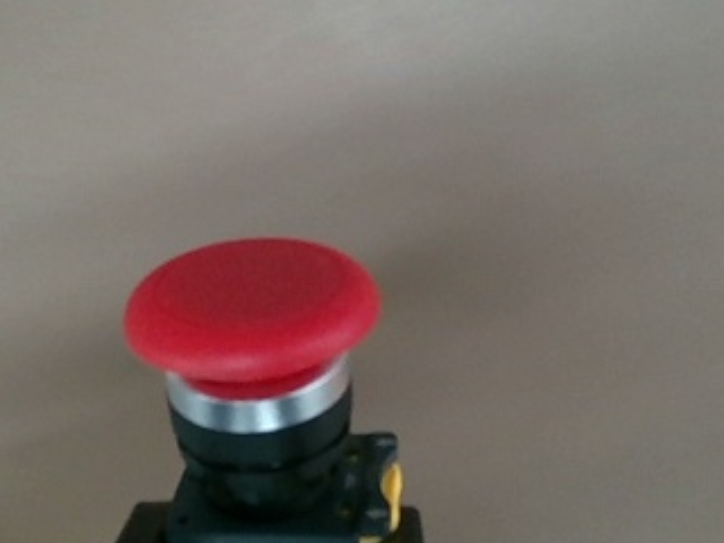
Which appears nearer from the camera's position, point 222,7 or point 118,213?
point 222,7

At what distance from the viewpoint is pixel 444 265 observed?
45.9 cm

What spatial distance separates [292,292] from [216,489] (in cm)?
3.3

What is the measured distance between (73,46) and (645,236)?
308 mm

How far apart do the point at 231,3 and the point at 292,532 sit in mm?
344

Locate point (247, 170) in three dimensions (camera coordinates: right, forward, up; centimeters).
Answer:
(-5.9, 45.0, 5.2)

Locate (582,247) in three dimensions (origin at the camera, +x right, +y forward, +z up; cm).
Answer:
(11.3, 45.4, 1.3)

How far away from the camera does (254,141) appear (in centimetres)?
44.6

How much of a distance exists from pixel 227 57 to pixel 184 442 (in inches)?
13.04

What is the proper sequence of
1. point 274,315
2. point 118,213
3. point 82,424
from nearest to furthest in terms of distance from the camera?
point 274,315 < point 118,213 < point 82,424

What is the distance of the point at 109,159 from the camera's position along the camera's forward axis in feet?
1.479

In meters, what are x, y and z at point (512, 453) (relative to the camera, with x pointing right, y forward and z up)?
(0.082, 0.485, -0.099)

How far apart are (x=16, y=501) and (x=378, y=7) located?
0.344m

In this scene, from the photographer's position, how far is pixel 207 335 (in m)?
0.124

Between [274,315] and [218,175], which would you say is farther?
[218,175]

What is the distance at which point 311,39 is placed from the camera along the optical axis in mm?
432

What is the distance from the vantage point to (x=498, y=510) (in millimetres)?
494

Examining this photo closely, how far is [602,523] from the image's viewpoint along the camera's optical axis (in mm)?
493

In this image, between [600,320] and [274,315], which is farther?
[600,320]

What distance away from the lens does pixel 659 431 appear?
478 millimetres

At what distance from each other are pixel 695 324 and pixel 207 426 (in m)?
0.387

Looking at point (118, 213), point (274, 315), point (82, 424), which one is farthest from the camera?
point (82, 424)

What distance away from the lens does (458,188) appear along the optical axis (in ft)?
1.472
